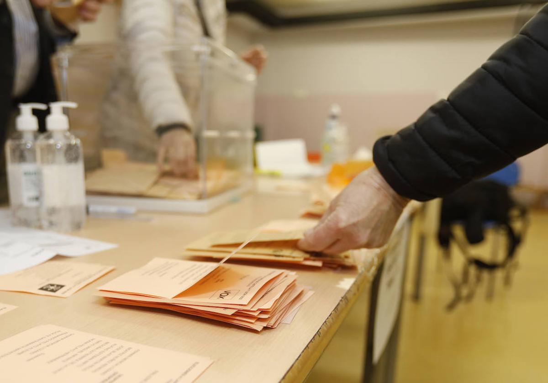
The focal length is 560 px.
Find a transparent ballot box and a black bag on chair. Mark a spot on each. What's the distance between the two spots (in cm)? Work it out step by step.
Transparent ballot box: at (151, 104), depth ≈ 115.2 cm
Black bag on chair: at (477, 215), depth ≈ 218.5 cm
Gap across the image ≈ 108.3 cm
Depth gap = 218.5 − 115.2 = 103.3 cm
Distance = √(gap across the image² + depth gap²) = √(108.3² + 103.3²) = 149.7 cm
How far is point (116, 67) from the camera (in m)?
1.21
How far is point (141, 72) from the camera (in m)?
1.15
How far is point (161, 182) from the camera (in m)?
1.15
